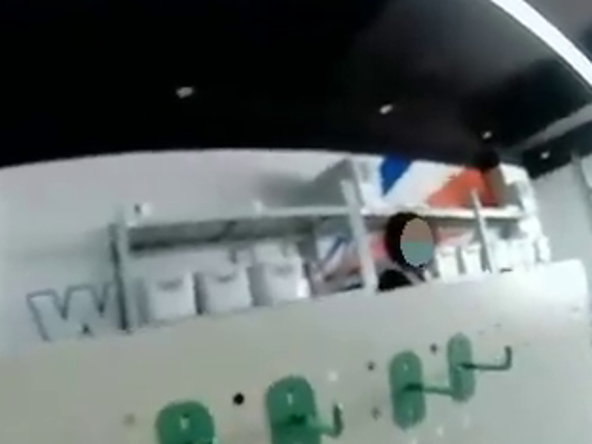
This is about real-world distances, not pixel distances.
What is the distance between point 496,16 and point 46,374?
321.2 centimetres

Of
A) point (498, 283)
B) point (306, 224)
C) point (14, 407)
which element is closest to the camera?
point (14, 407)

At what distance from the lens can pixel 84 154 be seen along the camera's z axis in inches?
99.42

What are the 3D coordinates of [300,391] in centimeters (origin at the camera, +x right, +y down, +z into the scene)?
(0.4, 8.1, 18.2)

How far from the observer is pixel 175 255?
2606 mm

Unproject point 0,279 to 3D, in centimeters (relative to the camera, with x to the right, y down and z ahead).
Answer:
(-185.5, 28.8, 204.8)

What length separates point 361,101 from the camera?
2.973 m

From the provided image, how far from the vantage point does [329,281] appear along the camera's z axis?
2.830 meters

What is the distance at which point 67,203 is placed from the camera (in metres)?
2.413

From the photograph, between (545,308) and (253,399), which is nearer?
(253,399)

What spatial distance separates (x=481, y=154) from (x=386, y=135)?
4.913ft

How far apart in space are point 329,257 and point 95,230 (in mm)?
1745

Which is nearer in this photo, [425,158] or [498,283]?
[498,283]

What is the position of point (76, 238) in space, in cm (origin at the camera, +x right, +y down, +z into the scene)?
(-142.2, 6.0, 237.3)

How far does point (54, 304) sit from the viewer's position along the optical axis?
216.8 cm

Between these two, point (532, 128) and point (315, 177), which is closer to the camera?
point (315, 177)

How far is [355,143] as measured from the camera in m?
3.468

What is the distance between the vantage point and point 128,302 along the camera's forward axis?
6.126 feet

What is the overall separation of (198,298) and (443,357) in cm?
195.6

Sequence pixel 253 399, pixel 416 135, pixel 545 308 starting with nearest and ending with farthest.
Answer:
pixel 253 399, pixel 545 308, pixel 416 135

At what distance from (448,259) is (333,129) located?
134.3cm

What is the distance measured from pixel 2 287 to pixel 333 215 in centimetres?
223.0

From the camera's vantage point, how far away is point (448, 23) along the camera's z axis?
2.411 m
